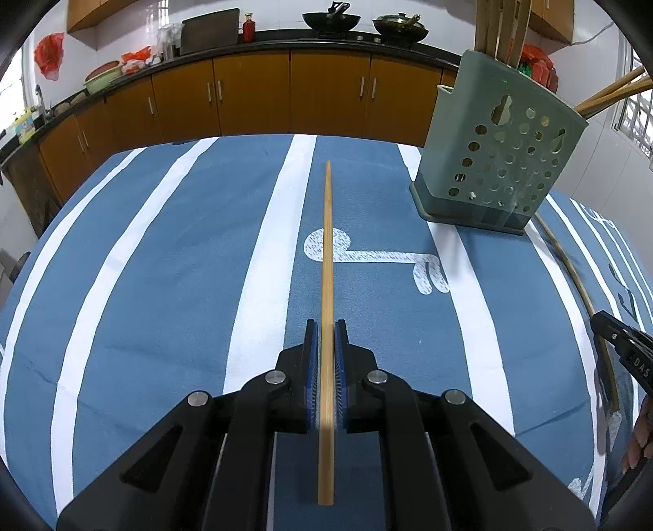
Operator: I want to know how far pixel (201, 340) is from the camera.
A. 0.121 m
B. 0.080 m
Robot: A.
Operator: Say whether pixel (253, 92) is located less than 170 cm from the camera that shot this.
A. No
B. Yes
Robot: B.
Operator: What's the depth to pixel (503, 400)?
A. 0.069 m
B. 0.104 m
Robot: B.
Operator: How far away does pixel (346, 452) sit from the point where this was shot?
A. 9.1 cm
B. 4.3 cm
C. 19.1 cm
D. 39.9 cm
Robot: A.
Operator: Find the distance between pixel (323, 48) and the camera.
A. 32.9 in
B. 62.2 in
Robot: A.
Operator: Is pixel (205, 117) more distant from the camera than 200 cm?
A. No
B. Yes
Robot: A.
